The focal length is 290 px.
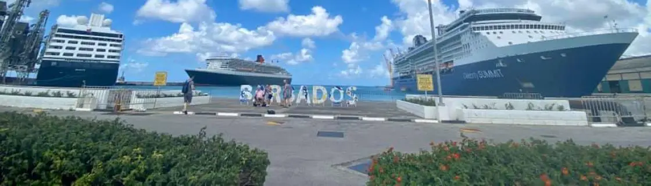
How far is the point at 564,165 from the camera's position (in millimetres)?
2359

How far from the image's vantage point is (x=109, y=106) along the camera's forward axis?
14.8 meters

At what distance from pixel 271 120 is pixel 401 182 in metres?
9.14

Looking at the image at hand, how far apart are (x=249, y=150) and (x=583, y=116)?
45.7ft

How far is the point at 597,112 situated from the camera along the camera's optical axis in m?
12.3

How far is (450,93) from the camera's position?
45.2 meters

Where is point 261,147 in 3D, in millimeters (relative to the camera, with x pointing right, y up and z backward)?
(-1345, -1161, -6062)

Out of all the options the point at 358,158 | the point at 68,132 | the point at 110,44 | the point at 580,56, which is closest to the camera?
the point at 68,132

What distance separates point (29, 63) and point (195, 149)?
262ft

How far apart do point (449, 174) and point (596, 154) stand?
5.66 ft

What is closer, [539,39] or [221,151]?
[221,151]

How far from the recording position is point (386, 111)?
16609 mm

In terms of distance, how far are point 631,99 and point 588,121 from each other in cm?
249

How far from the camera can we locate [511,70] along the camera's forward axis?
3198cm

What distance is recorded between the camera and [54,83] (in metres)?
55.5

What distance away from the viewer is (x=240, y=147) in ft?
8.95

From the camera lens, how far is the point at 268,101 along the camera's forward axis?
1870 cm

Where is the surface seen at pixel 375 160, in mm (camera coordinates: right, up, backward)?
(532, -711, -3039)

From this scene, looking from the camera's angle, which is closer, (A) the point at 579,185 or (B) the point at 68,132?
(A) the point at 579,185

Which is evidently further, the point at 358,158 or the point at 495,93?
the point at 495,93

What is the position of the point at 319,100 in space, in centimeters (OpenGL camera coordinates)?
(-38, -51, -2000)

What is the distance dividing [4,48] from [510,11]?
82.3 meters

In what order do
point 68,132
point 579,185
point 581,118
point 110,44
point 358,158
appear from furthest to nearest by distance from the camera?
point 110,44 → point 581,118 → point 358,158 → point 68,132 → point 579,185
